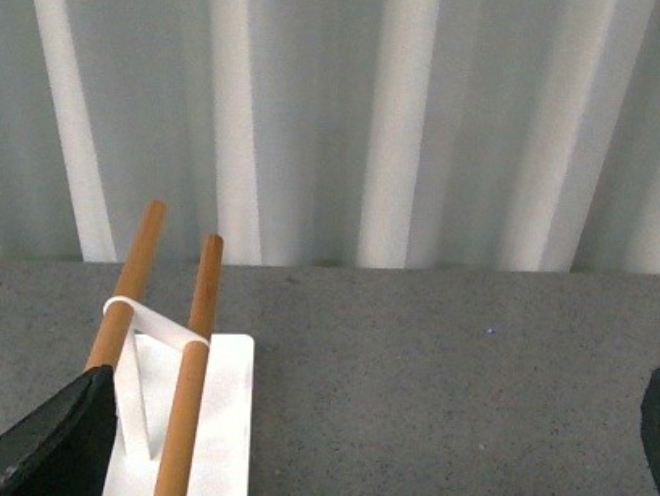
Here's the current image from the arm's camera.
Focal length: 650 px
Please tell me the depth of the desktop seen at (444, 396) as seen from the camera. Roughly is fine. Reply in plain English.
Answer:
The desktop seen at (444, 396) sits about 20 in away.
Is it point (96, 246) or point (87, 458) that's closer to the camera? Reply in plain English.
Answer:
Point (87, 458).
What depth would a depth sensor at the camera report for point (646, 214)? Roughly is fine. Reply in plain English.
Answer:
Somewhere near 27 in.
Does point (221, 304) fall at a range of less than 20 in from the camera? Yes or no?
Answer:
no
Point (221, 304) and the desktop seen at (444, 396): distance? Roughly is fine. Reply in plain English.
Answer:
Looks like 9 in.
